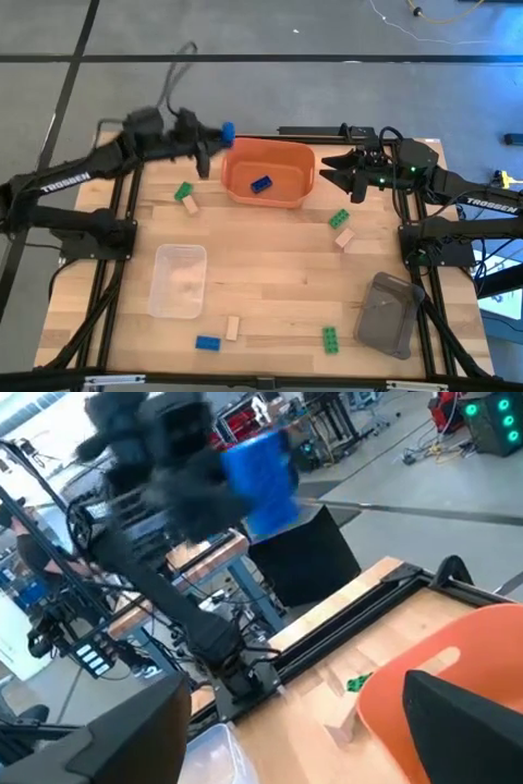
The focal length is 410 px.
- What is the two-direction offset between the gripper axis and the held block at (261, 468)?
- The move is 1.4 cm left and 5.3 cm up.
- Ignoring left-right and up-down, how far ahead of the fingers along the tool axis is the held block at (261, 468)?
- That'd be 22.8 cm.
